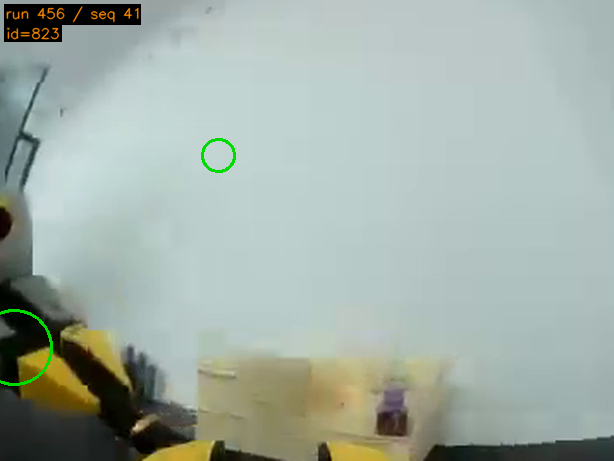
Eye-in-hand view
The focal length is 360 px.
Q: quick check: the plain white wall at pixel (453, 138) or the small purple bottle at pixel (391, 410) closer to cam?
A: the small purple bottle
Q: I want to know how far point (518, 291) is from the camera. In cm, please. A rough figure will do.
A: 53 cm
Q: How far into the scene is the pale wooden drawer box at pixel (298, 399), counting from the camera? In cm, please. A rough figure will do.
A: 54 cm
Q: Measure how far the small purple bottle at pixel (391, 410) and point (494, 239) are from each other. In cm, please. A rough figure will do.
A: 35 cm
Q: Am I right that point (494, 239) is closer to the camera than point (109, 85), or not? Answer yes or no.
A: yes
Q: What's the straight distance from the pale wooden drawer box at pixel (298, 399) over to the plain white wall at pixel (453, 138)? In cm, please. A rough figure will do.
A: 57 cm
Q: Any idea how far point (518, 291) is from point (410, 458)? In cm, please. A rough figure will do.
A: 34 cm
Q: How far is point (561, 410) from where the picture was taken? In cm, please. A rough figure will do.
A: 43 cm
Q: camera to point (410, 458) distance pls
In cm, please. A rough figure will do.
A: 35 cm
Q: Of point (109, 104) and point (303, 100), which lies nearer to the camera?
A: point (303, 100)
